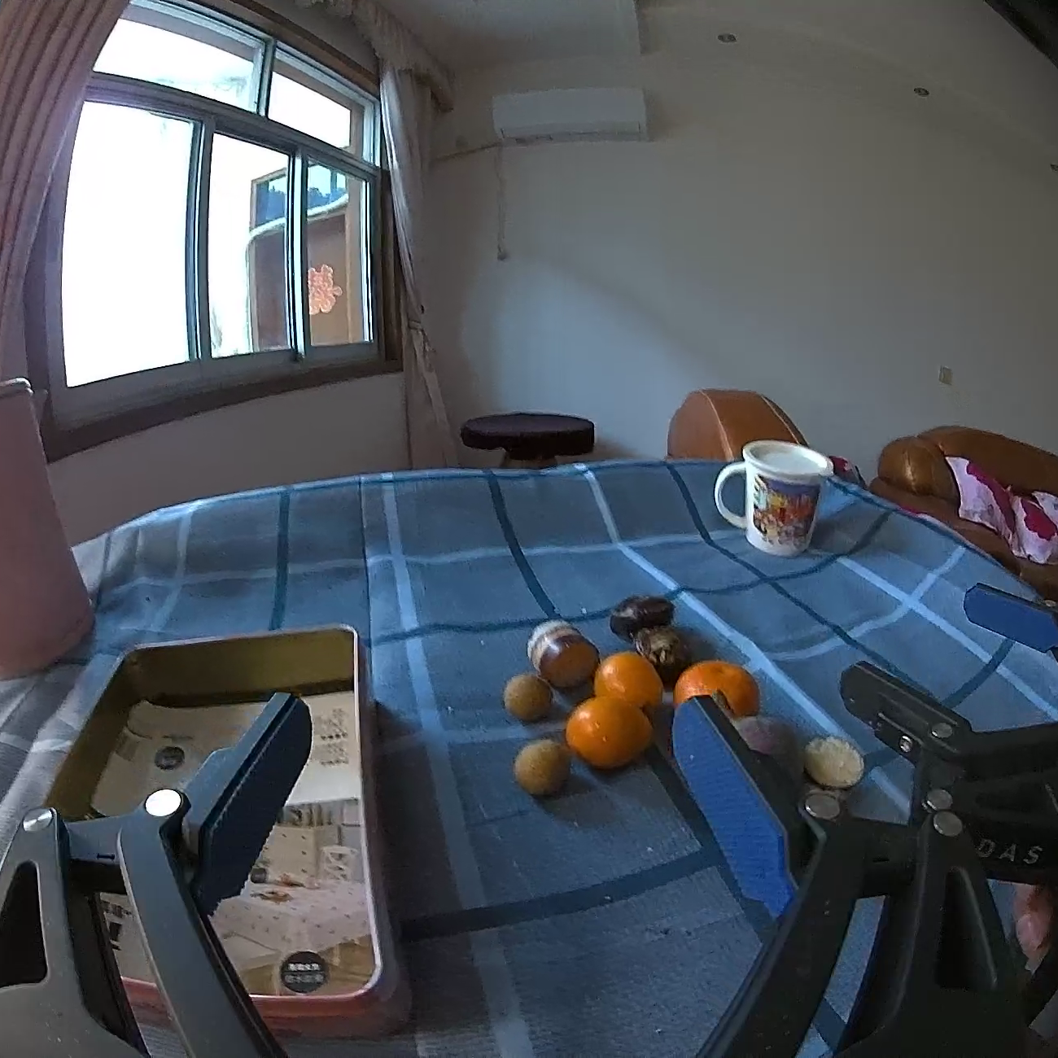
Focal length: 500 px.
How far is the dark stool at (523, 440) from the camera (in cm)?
224.4
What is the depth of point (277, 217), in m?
1.475
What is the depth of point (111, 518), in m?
0.992
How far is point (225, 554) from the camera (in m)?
0.413
